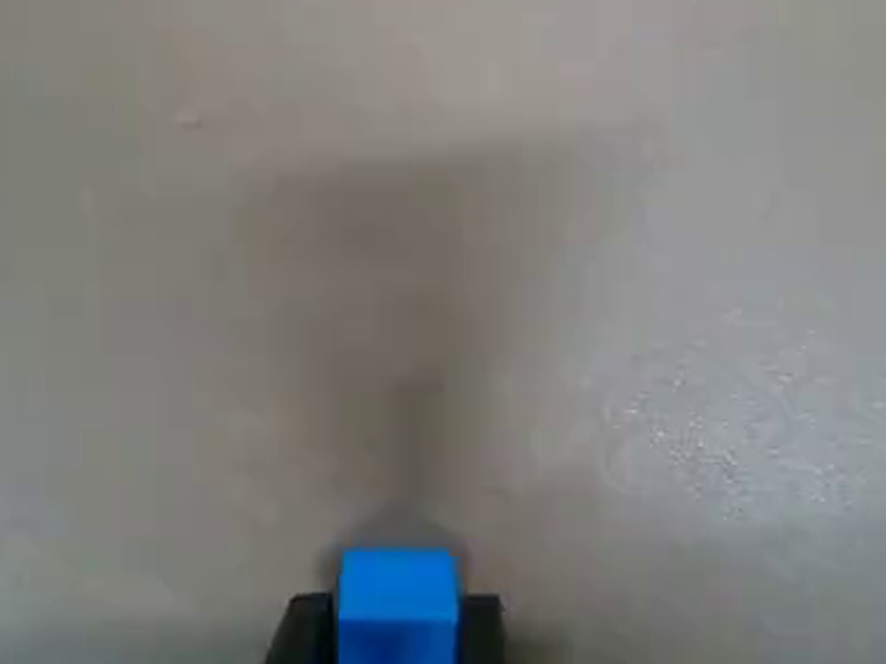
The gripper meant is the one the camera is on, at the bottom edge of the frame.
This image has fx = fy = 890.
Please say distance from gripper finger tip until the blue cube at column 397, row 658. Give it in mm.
23 mm.
